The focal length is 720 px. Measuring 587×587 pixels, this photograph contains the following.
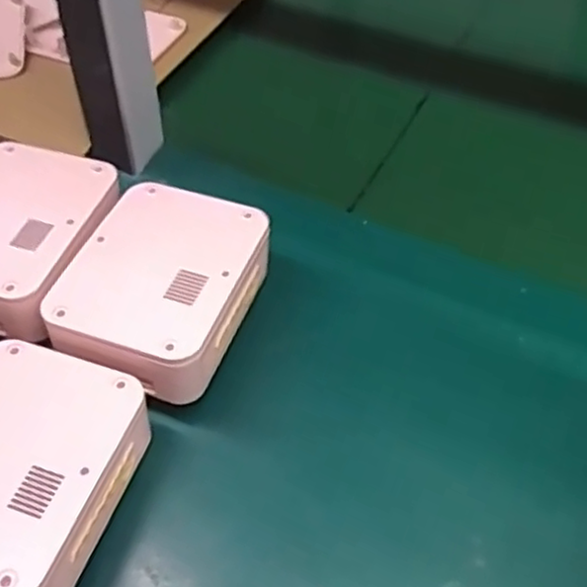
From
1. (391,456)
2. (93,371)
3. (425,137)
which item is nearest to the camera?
(93,371)

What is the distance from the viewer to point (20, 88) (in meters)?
0.596

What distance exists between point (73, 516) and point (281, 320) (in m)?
0.170

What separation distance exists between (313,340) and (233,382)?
0.057m

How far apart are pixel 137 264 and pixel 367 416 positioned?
0.169 meters

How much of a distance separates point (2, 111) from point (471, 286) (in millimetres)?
400

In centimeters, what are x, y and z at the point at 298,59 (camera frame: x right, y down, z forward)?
(0.4, -20.2, 62.6)

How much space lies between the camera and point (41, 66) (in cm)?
61.3

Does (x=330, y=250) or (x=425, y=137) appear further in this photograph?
(x=425, y=137)

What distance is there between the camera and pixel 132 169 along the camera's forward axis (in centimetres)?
52.1

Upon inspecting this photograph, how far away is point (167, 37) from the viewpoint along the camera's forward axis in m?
0.630

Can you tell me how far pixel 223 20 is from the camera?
0.656 meters

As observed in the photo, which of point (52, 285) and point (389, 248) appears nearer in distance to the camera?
point (52, 285)

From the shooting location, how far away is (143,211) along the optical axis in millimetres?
446

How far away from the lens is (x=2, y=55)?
58.7 centimetres

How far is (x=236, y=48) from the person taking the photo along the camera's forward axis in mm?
633

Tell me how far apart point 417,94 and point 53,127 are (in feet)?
1.050

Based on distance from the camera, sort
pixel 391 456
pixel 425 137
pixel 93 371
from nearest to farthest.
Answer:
1. pixel 93 371
2. pixel 391 456
3. pixel 425 137

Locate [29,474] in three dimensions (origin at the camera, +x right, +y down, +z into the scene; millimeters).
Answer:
(-130, 89, 343)

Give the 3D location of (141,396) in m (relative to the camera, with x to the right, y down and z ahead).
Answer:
(-0.082, 0.056, 0.381)

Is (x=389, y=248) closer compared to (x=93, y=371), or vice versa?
(x=93, y=371)

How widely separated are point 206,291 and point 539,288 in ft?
0.721

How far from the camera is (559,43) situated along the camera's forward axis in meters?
0.817
